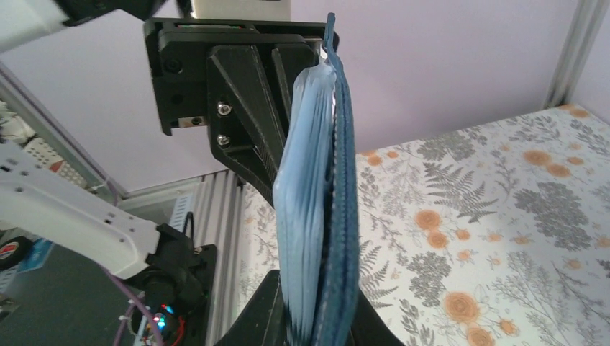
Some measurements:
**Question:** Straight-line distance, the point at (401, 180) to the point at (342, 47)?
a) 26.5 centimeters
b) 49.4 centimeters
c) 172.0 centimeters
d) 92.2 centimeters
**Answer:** a) 26.5 centimeters

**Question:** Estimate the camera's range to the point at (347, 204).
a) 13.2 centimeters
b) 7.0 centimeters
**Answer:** b) 7.0 centimeters

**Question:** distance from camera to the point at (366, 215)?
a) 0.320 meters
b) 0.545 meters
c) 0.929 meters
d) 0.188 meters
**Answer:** b) 0.545 meters

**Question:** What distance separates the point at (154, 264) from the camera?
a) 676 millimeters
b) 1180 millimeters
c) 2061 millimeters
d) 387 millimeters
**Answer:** d) 387 millimeters

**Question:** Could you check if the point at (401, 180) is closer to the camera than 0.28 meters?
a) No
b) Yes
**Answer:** a) No

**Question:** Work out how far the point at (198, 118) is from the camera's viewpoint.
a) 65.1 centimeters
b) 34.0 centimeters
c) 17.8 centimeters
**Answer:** c) 17.8 centimeters

